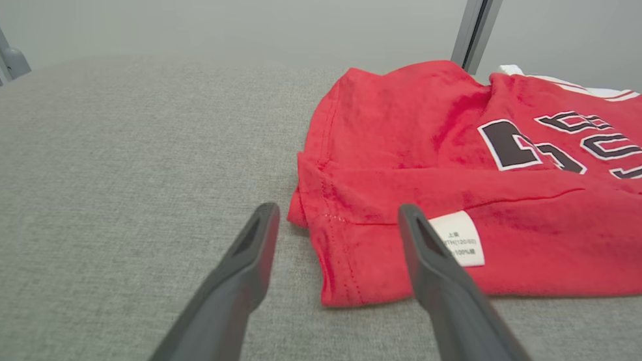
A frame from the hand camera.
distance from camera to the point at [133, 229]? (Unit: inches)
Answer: Roughly 6.9 inches.
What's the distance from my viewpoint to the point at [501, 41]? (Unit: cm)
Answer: 63.5 centimeters, roughly.
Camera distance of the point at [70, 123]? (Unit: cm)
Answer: Approximately 26.2 centimeters.
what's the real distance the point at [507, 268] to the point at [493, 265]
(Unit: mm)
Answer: approx 7 millimeters
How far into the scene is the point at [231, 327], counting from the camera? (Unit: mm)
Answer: Looks like 70 millimeters.
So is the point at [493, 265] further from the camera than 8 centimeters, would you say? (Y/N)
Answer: Y
